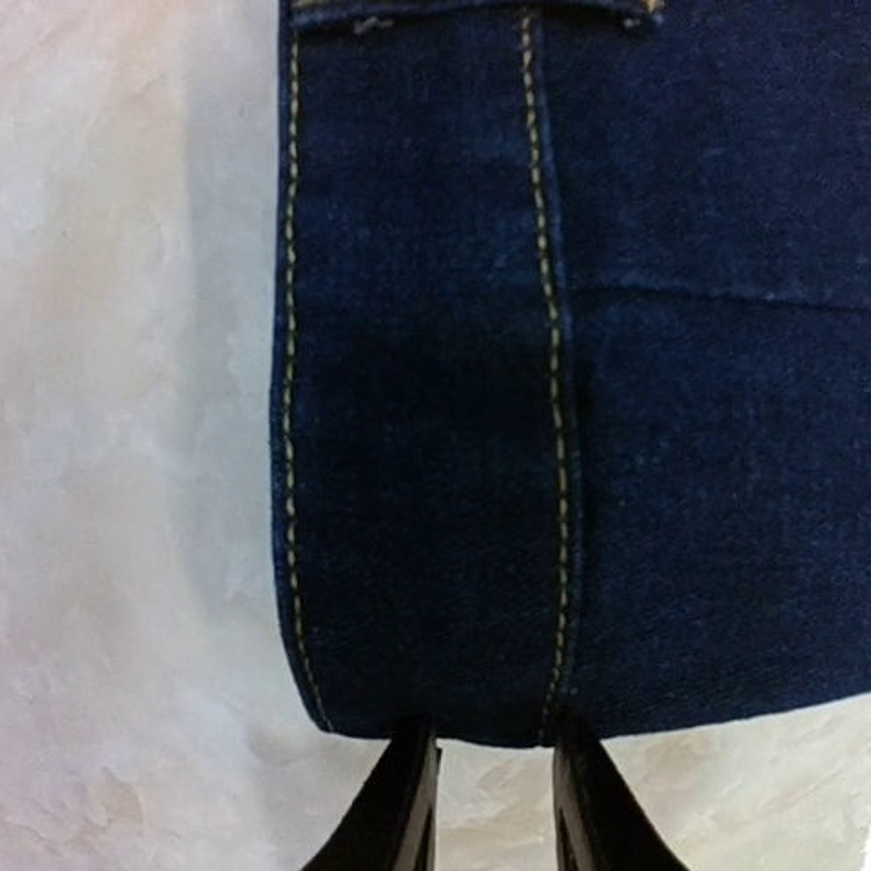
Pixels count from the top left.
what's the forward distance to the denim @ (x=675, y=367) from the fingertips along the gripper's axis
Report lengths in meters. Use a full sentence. Ignoring sideways offset, the denim @ (x=675, y=367) is ahead of the fingertips along the gripper's axis by 0.06 m.
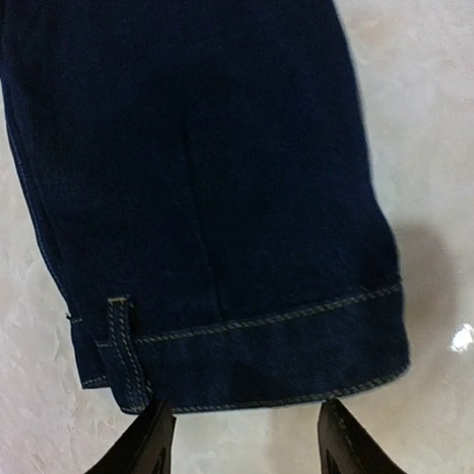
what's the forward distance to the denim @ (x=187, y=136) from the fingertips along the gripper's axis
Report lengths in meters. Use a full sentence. Ignoring sideways offset, the denim @ (x=187, y=136) is ahead of the fingertips along the gripper's axis by 0.10 m.
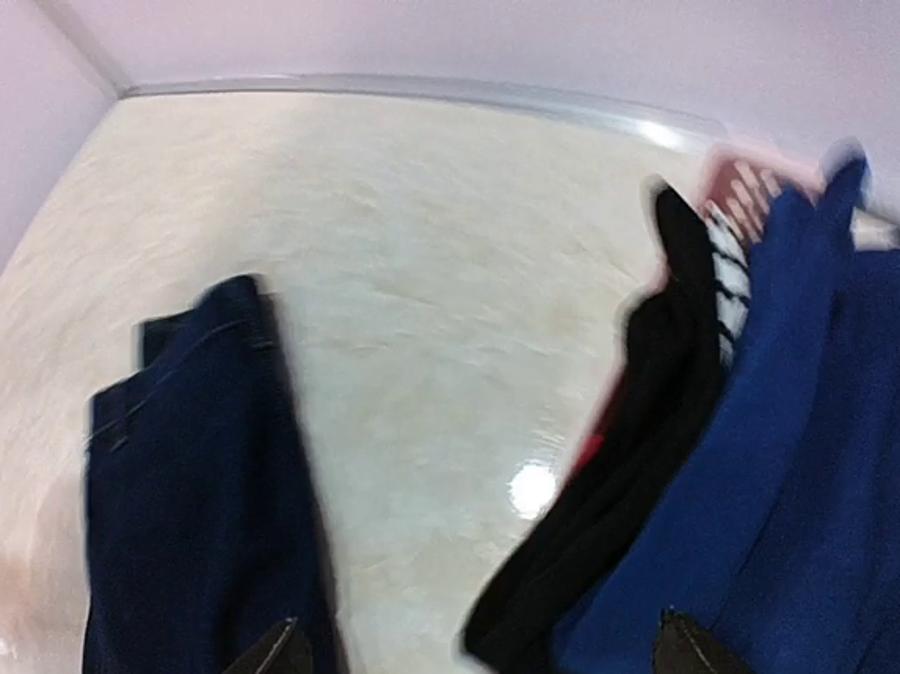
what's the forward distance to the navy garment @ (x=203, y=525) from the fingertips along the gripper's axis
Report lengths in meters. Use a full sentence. Ignoring sideways offset, the navy garment @ (x=203, y=525) is ahead of the fingertips along the gripper's axis by 0.16 m.
